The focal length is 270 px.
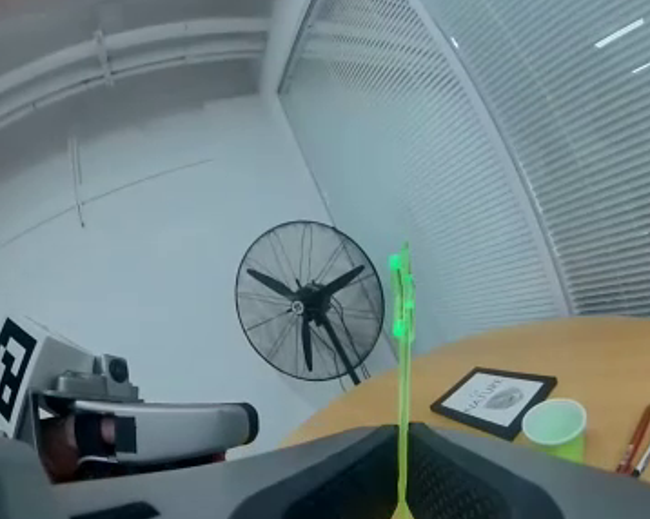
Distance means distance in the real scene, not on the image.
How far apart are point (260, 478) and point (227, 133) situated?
6.758 ft

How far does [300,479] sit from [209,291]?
1624mm

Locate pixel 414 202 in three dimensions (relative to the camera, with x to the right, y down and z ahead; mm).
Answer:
(331, -224, 999)

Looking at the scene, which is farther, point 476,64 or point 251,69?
point 251,69

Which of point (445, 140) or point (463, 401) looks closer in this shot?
point (463, 401)

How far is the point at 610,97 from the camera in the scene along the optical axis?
34.1cm

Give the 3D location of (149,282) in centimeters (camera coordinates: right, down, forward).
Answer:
(-98.6, 10.6, 150.1)

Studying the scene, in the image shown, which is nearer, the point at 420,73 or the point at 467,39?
the point at 467,39

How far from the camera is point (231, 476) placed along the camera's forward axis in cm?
6.2

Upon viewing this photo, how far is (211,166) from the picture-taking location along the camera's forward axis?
172.9 cm

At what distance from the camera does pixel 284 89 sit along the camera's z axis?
1.641 metres

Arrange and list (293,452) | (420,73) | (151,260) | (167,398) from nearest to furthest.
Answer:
(293,452) → (420,73) → (167,398) → (151,260)

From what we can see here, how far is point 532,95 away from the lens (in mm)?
505

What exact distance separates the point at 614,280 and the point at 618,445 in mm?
499

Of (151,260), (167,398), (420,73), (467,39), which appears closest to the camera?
(467,39)

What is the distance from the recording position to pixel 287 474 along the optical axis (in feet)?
0.209

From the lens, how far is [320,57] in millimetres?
1218

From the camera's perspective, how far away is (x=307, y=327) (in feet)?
4.313

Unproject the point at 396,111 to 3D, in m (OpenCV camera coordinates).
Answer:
(0.234, -0.544, 0.925)

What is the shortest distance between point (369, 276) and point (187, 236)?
108.7cm

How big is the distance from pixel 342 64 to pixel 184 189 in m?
1.139

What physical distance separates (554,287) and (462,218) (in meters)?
0.370

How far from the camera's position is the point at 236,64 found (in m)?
1.980
